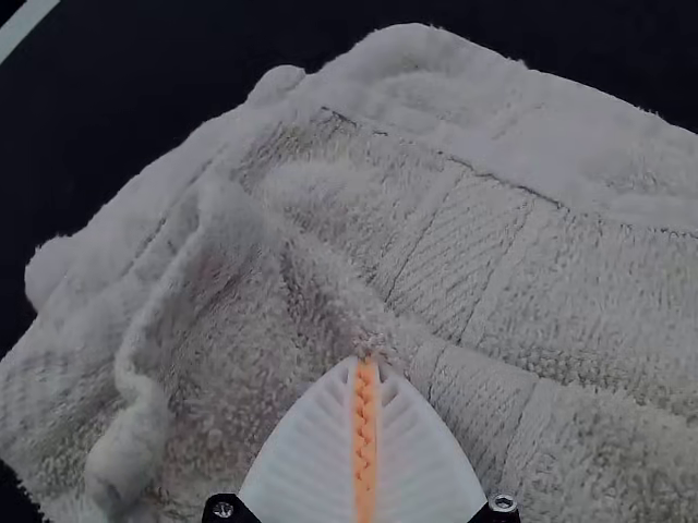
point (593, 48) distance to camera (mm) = 167
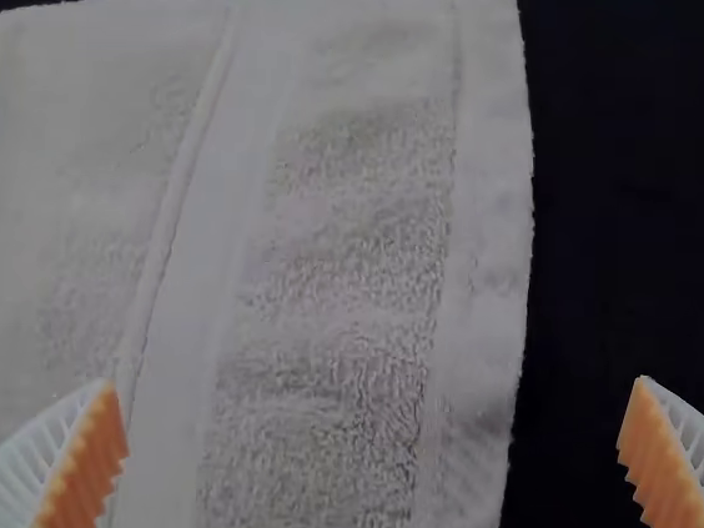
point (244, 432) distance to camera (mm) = 147
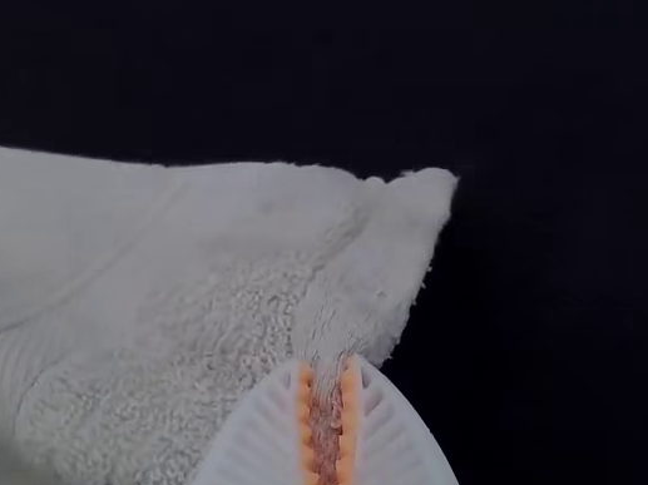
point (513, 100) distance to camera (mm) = 219
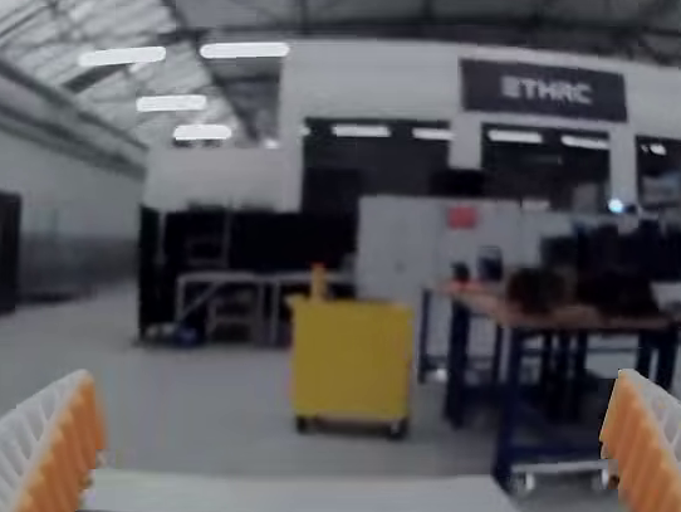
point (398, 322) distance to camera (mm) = 4301
